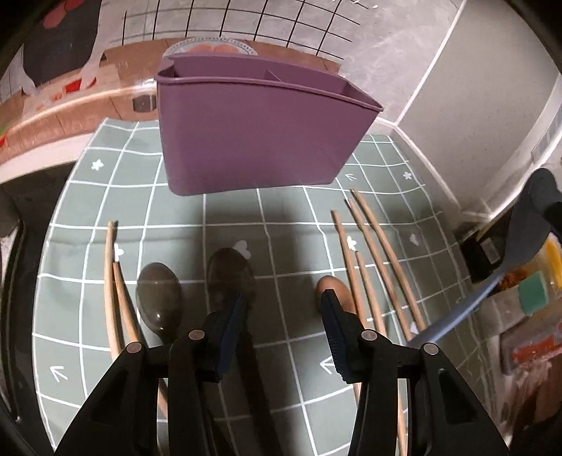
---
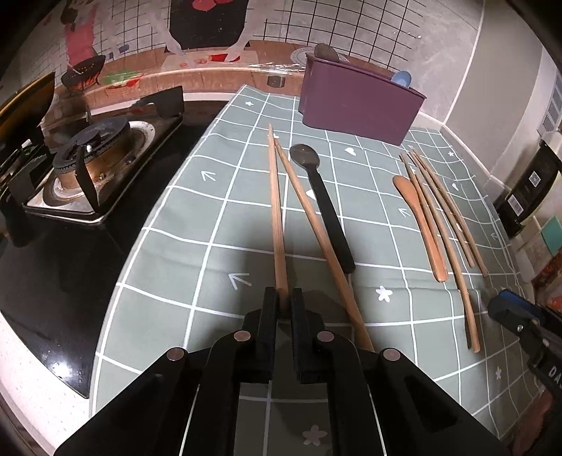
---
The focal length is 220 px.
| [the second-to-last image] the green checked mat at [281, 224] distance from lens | 184 millimeters |
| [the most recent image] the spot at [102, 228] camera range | 135 millimeters |
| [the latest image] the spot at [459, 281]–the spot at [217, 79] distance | 495 millimeters |
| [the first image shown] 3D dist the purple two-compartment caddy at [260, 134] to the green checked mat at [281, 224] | 78 millimeters |
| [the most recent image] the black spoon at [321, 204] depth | 186 millimeters |
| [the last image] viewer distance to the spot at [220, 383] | 54 millimeters |
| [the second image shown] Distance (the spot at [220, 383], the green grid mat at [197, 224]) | 120 millimeters |
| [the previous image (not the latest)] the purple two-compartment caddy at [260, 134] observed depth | 145 millimeters |
